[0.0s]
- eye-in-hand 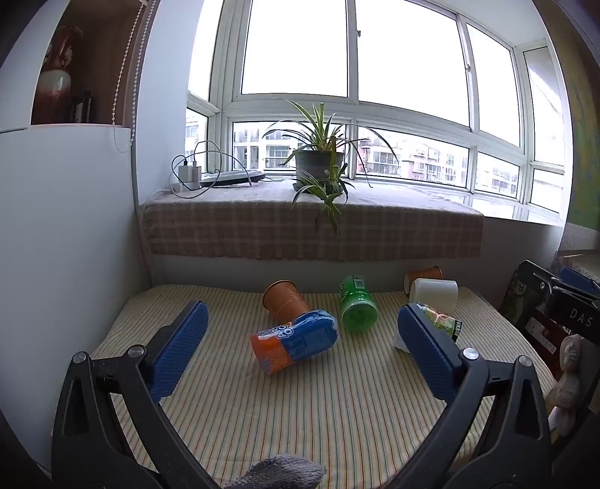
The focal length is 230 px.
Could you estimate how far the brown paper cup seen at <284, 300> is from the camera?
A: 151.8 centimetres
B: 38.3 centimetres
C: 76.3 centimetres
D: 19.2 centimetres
B
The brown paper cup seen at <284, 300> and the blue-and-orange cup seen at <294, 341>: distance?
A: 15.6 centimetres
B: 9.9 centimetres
B
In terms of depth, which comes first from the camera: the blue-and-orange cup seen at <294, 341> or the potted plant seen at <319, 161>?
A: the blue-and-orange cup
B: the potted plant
A
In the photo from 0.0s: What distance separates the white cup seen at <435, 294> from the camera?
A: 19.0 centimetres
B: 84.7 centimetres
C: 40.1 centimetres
C
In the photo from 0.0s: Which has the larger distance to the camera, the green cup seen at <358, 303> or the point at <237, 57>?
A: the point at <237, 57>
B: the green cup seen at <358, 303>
A
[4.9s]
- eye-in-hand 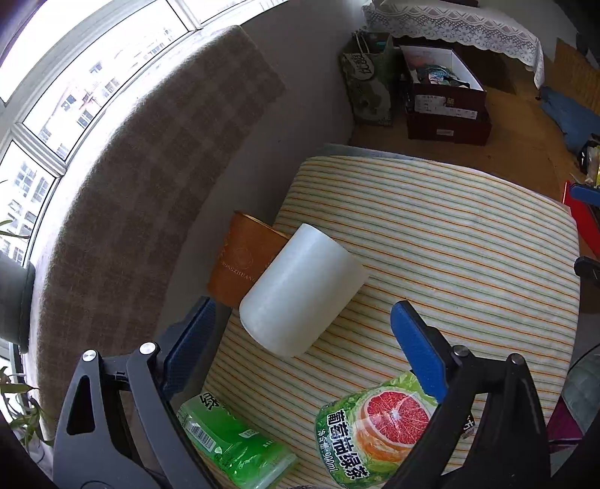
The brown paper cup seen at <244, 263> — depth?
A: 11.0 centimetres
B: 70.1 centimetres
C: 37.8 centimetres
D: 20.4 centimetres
D
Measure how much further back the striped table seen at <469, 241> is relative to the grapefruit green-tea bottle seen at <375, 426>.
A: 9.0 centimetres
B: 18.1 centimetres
A
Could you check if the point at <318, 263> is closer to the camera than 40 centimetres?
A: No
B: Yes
B
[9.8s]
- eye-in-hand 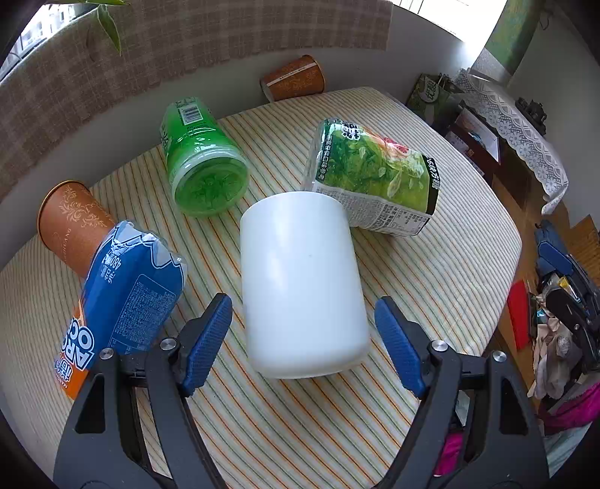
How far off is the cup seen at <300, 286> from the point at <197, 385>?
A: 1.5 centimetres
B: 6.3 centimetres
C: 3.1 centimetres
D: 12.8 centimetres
B
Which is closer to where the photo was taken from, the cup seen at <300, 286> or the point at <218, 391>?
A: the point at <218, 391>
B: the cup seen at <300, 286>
B
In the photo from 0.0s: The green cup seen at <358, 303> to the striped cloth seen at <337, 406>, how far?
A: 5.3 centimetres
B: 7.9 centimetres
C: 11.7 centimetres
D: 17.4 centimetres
D
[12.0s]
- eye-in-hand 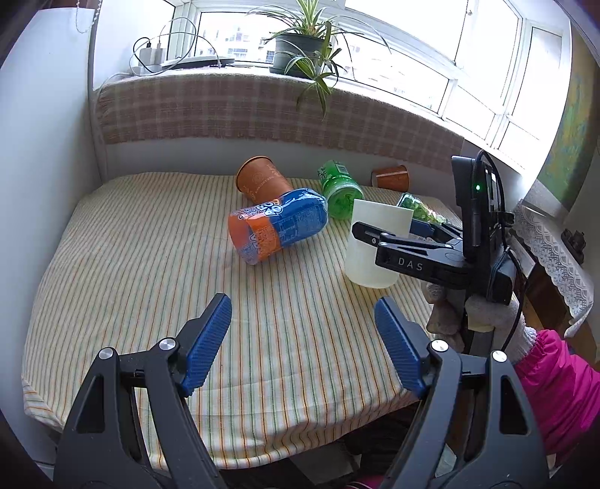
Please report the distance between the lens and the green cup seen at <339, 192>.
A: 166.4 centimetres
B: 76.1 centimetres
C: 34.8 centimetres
C
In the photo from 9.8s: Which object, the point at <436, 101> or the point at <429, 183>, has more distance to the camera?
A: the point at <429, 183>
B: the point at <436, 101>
B
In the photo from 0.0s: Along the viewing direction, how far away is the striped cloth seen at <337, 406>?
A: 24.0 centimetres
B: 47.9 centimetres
A
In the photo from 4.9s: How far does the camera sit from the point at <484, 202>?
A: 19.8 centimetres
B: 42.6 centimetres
A
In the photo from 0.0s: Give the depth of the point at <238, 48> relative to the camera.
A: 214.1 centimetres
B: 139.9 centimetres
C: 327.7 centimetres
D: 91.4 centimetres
D
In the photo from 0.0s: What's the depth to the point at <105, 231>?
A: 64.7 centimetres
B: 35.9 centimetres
B
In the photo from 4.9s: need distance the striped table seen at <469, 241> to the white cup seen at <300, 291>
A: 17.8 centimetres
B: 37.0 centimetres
A
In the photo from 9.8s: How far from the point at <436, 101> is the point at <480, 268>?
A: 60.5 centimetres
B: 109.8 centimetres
A
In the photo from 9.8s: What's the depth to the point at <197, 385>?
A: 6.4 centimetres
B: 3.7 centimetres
A
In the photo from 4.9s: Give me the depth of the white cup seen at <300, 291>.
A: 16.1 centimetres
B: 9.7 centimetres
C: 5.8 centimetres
A
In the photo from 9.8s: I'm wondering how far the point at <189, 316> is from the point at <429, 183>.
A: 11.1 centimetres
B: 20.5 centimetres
B
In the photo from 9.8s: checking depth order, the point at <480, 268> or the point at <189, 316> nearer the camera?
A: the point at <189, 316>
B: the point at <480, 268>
A
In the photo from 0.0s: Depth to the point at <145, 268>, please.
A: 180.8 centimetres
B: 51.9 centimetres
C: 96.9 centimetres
B
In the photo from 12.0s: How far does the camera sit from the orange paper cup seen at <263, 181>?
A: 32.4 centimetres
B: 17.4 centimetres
A
